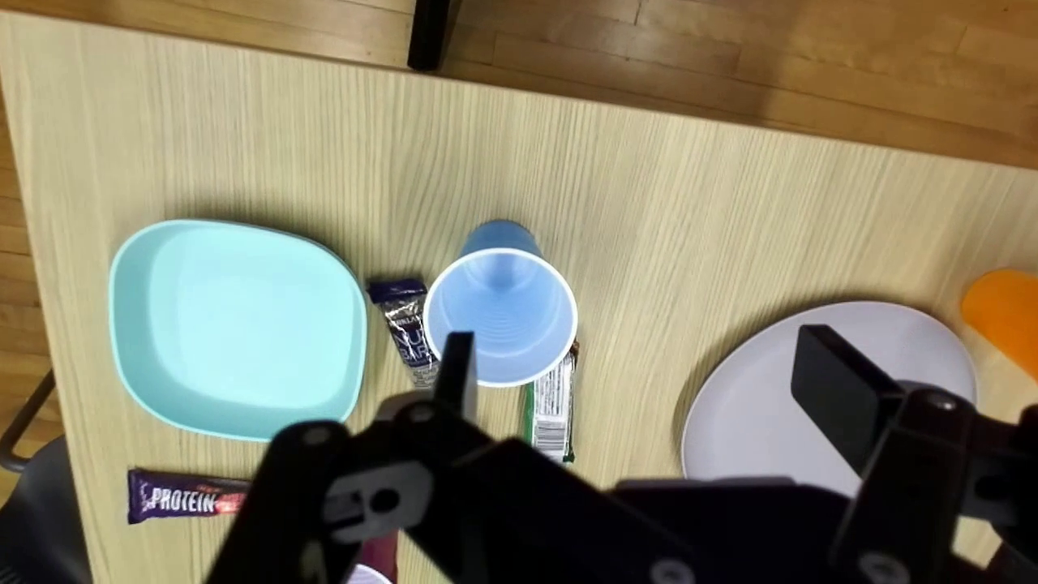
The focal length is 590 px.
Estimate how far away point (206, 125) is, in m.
0.42
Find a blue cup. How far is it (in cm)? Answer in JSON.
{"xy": [503, 298], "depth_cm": 46.3}
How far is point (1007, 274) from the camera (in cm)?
47.6
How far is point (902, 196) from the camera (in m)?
0.46
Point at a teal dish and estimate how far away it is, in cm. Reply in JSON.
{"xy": [239, 315], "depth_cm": 47.3}
